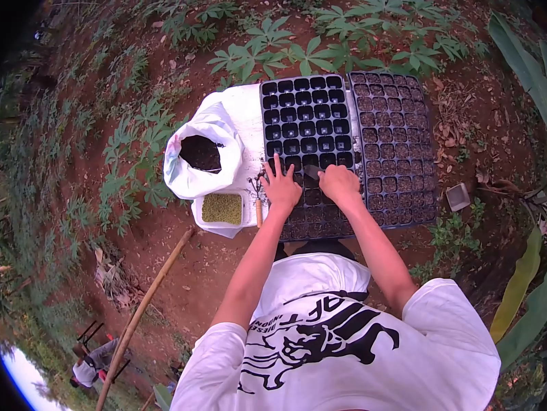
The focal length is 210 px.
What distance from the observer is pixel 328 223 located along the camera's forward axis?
0.622m

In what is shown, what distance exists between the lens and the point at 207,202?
0.705 meters

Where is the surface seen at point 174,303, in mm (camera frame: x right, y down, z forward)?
(-1042, 995, 1837)

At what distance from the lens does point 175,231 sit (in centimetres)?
168.9

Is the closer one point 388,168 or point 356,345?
point 356,345

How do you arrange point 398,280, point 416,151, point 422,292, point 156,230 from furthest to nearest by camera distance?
point 156,230 → point 416,151 → point 398,280 → point 422,292

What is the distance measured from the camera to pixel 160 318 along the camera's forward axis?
6.425ft

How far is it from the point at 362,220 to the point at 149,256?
6.707 ft

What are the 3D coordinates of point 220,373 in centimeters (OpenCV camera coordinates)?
(-7.2, 20.9, 19.5)

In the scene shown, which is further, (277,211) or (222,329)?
(277,211)

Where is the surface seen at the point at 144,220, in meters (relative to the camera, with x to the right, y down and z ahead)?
(-1.237, 0.132, 1.730)

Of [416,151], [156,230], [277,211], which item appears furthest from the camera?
[156,230]

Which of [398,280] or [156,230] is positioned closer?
[398,280]

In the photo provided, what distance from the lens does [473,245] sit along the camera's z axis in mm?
676

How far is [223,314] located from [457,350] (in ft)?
1.131

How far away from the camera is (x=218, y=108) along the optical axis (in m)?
0.644

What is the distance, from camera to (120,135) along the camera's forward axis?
2.680ft

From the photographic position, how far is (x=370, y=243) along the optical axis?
389 millimetres

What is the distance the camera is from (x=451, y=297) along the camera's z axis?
203 millimetres

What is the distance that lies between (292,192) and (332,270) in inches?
8.57

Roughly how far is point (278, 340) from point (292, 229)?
0.399 m

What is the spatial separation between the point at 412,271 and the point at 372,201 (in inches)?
20.28

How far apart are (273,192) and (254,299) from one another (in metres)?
0.276
